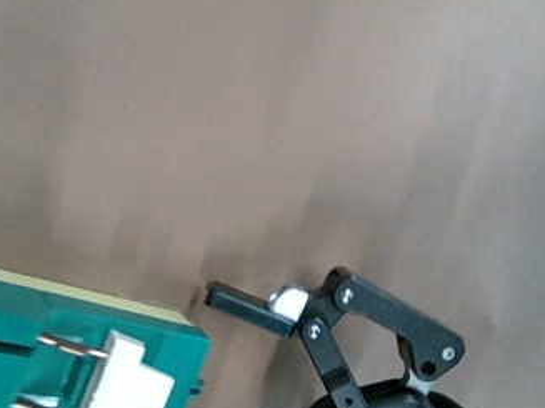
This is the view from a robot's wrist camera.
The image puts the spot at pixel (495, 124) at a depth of 363 mm.
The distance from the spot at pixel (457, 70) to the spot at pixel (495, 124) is 46 mm.
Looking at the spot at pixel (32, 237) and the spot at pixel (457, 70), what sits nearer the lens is the spot at pixel (32, 237).
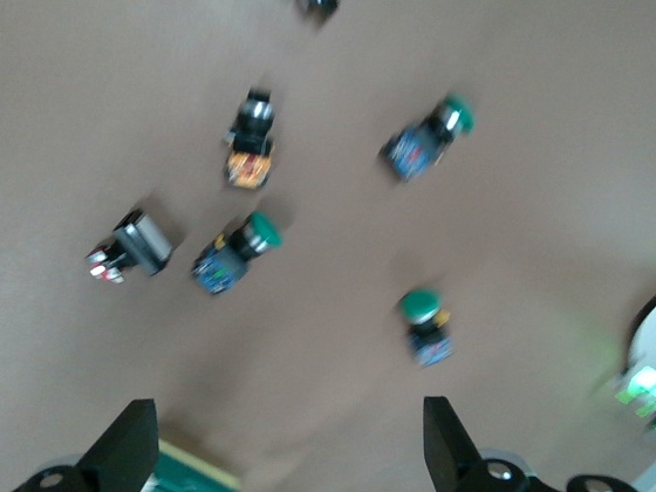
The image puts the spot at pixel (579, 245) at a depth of 513 mm.
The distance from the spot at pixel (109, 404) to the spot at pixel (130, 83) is 307 mm.
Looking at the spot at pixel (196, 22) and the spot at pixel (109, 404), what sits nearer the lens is the spot at pixel (196, 22).
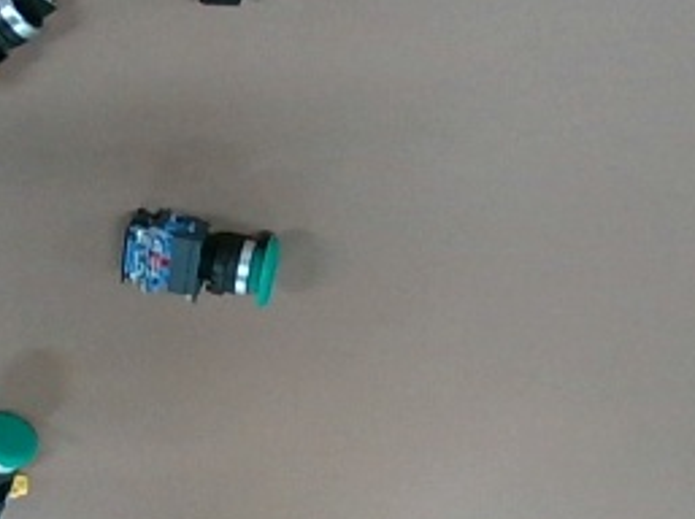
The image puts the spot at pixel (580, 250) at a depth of 560 mm.
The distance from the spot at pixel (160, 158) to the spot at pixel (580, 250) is 226 mm.
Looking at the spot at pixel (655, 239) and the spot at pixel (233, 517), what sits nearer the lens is the spot at pixel (655, 239).
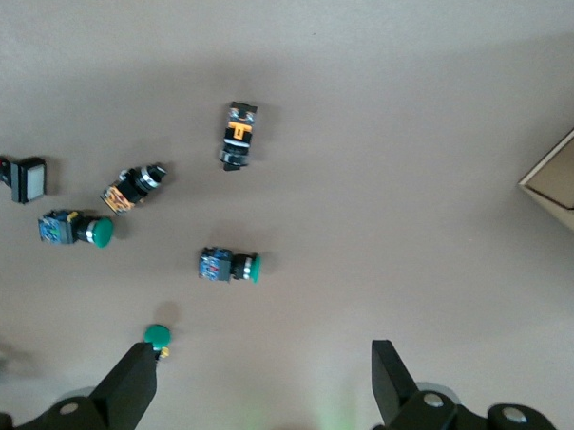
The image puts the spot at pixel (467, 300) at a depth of 548 mm.
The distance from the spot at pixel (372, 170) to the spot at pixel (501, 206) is 185 mm.
